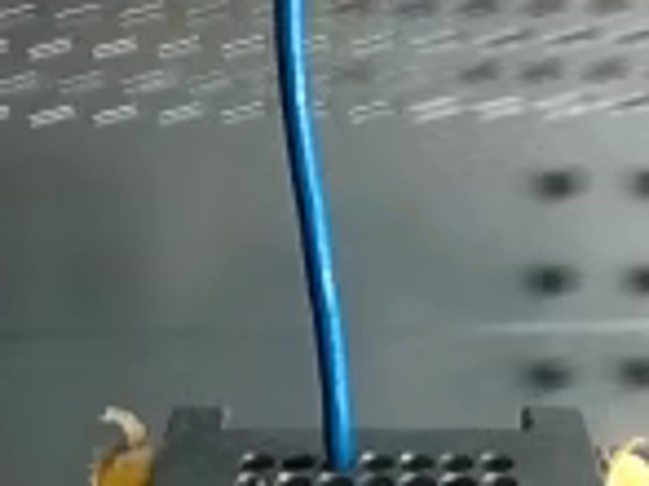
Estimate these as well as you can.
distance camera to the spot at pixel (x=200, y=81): 41.8 cm
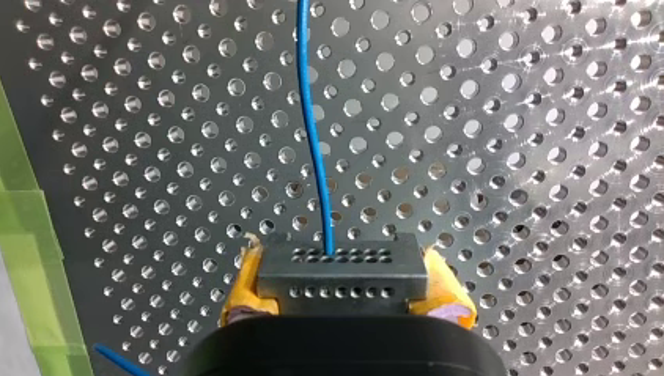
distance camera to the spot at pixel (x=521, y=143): 24.7 cm
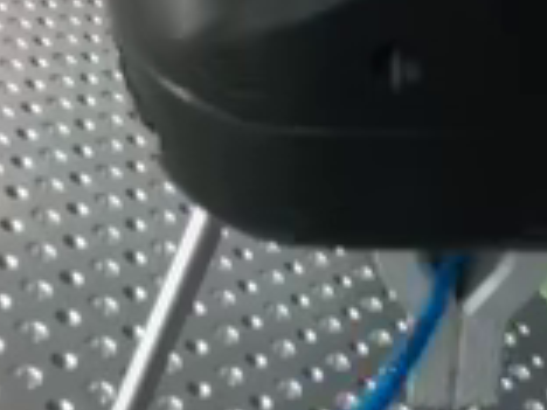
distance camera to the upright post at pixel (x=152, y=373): 24.7 cm
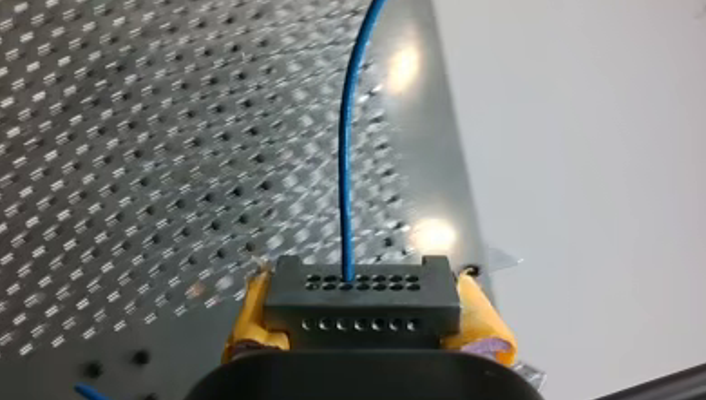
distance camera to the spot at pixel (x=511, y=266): 42.8 cm
